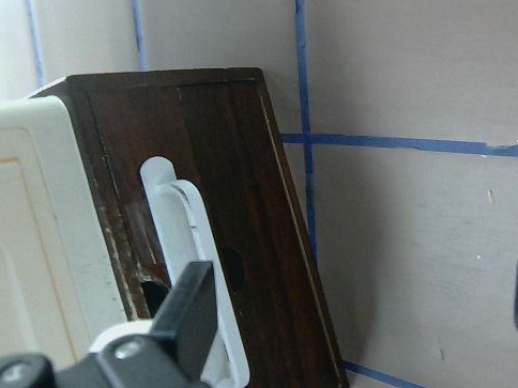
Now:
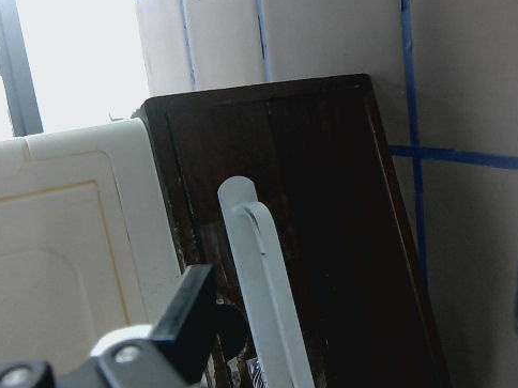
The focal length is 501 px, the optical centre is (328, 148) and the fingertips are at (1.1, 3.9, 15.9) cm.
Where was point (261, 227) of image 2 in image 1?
[192, 202]
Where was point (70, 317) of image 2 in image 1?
[1, 300]
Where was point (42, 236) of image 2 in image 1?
out of view
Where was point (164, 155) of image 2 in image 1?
[87, 134]
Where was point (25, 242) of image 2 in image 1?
out of view
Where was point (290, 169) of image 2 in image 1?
[201, 152]
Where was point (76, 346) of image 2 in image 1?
[9, 329]
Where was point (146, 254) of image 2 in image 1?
[74, 234]
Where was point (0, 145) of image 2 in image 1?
out of view
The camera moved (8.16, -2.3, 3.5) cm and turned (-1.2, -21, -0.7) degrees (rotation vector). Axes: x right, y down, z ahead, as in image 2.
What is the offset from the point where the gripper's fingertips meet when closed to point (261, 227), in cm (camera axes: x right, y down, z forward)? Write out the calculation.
Match in image 1: (192, 202)
Lens distortion: small
Corrected for the turn = (192, 202) rotated by (1.2, 21, 0.7) degrees = (379, 189)
Disparity in x = 379 - 261 = 118 px
Pixels from centre = 379 - 328 = 51 px
Depth = (focal length * move right - pixels from centre * move ahead) / disparity = (501 * 8.16 - 51 * 3.5) / 118 = (4088.16 - 178.5) / 118 = 3909.66 / 118 = 33.1 cm
Right of the camera = (x - centre x) * depth / focal length = (261 - 328) * 33.1 / 501 = -4.4 cm
Down from the camera = (y - centre y) * depth / focal length = (227 - 148) * 33.1 / 501 = 5.2 cm
From the fingertips = (right, down, depth) - fingertips = (-4.4, 5.2, 33.1) - (1.1, 3.9, 15.9) = (-5.5, 1.3, 17.2) cm
Would closing now pinch that exact spot? no
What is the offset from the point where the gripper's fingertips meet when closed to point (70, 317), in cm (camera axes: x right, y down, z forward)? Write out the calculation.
Match in image 1: (1, 300)
Lens distortion: small
Corrected for the turn = (1, 300) rotated by (1.2, 21, 0.7) degrees = (220, 265)
Disparity in x = 220 - 70 = 150 px
Pixels from centre = 220 - 328 = -108 px
Depth = (focal length * move right - pixels from centre * move ahead) / disparity = (501 * 8.16 - (-108) * 3.5) / 150 = (4088.16 - (-378)) / 150 = 4466.16 / 150 = 29.8 cm
Right of the camera ~ -15.4 cm
Down from the camera ~ 10.2 cm
From the fingertips = (right, down, depth) - fingertips = (-15.4, 10.2, 29.8) - (1.1, 3.9, 15.9) = (-16.5, 6.3, 13.9) cm
Would closing now pinch that exact spot? no
